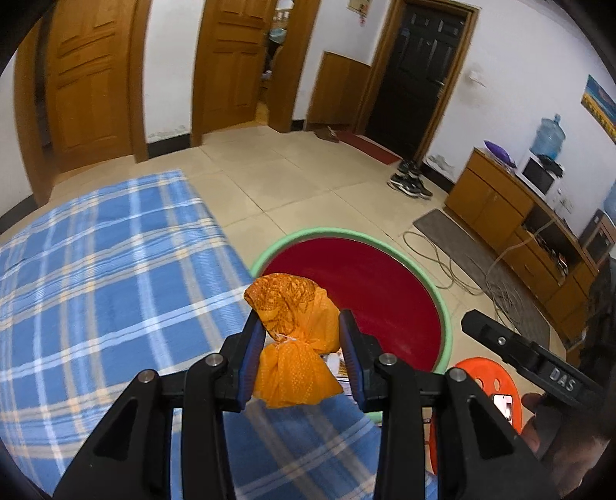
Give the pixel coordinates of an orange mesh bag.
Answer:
(295, 342)

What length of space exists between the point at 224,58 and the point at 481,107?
2.268 metres

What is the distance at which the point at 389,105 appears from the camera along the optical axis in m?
2.184

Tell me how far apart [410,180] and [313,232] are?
67.15 inches

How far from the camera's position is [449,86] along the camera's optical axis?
1495mm

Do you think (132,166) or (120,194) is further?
(132,166)

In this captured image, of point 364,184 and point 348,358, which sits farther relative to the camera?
point 364,184

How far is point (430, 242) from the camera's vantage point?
1.300 metres

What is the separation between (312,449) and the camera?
127 millimetres

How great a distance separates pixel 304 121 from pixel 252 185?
128.0cm

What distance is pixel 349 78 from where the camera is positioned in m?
1.940

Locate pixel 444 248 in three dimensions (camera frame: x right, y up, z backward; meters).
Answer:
(0.864, 0.037, -1.290)

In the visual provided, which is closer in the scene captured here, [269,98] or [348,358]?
[348,358]

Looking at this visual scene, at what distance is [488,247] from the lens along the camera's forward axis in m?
1.392

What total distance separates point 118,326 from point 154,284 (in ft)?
0.182

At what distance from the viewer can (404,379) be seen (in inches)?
2.47

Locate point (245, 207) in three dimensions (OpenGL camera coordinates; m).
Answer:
(-0.305, 0.241, -1.180)

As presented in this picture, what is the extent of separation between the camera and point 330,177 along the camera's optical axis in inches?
62.13

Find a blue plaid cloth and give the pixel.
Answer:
(96, 277)
